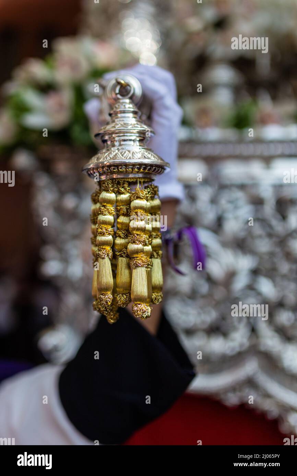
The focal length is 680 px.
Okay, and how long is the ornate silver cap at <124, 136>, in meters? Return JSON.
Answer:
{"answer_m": 0.088}
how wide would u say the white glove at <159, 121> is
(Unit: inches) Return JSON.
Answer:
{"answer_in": 3.7}
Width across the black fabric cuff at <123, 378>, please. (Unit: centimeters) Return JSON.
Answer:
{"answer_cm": 13.7}
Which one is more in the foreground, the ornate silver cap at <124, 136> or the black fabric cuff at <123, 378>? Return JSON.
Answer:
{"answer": "ornate silver cap"}
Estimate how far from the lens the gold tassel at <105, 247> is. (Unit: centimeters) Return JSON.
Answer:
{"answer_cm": 56.9}
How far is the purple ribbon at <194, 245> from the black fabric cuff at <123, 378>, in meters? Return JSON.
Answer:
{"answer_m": 0.155}
